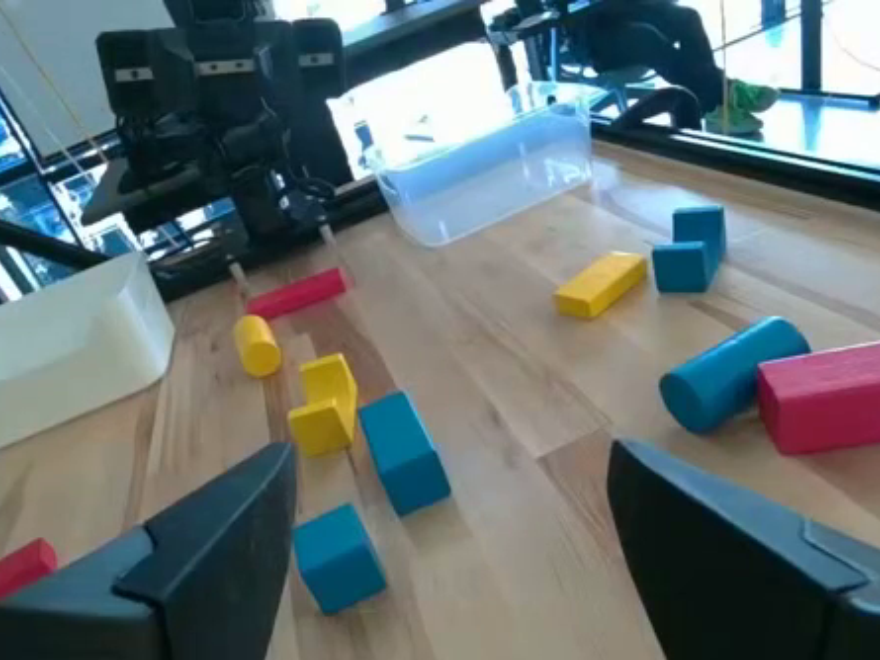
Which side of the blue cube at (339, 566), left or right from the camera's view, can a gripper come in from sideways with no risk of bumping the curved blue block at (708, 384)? Left
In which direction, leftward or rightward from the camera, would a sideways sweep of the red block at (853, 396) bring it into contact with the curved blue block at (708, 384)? Leftward
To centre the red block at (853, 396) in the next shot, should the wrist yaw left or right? Right
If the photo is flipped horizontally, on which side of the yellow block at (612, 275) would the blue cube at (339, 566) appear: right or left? Right
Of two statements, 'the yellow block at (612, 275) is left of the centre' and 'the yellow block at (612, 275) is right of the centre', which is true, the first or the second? The second
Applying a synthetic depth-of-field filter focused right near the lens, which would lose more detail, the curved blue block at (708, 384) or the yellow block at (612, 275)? The yellow block
